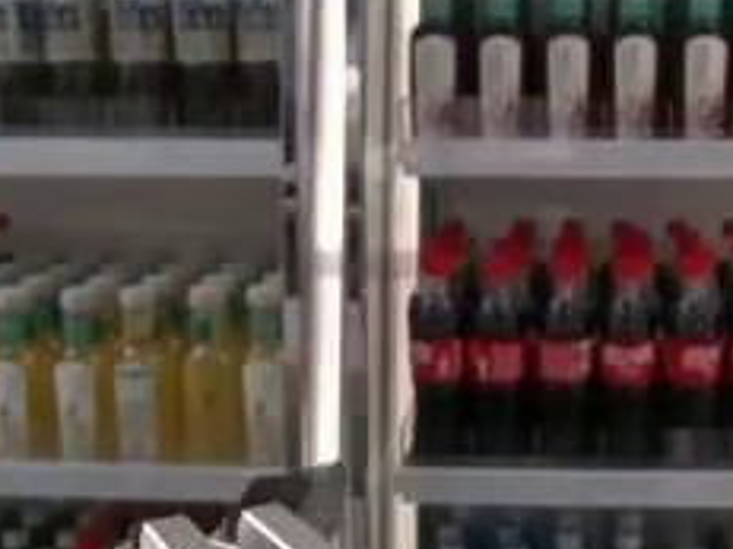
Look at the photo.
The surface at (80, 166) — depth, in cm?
116.3 centimetres
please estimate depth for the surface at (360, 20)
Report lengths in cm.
108.2 centimetres
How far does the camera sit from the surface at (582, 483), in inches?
42.6 inches
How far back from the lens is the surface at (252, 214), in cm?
148.5 centimetres
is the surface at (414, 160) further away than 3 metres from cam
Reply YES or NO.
NO
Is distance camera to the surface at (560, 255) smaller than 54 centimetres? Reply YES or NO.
NO
